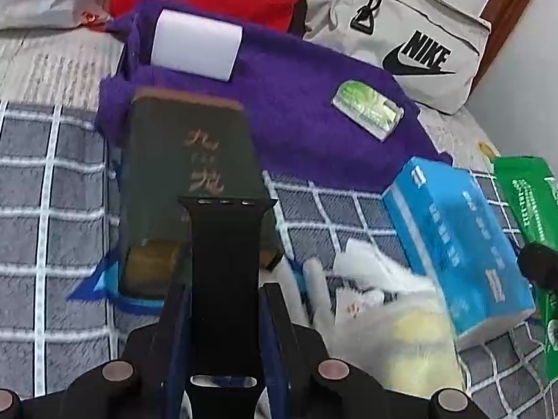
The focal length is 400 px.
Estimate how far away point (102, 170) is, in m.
0.264
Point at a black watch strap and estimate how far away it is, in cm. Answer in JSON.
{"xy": [225, 237], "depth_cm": 12.5}
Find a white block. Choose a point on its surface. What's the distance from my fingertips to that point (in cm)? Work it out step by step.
Where the fingertips would meet: at (221, 297), depth ≈ 13.1 cm
White block: at (193, 47), depth ≈ 35.6 cm
Ahead = object depth − fingertip depth = 35.6 − 13.1 = 22.5 cm
Right of the fingertips ≈ -2.7 cm
Down from the fingertips ≈ -17.4 cm
Straight-line distance = √(ahead² + right² + down²) = √(22.5² + (-2.7)² + (-17.4)²) = 28.6 cm
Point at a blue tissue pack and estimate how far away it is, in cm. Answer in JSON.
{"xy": [454, 243], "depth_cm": 25.9}
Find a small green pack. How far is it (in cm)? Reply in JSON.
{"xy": [367, 108], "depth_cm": 40.5}
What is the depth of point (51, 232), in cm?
22.5
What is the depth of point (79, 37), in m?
0.377
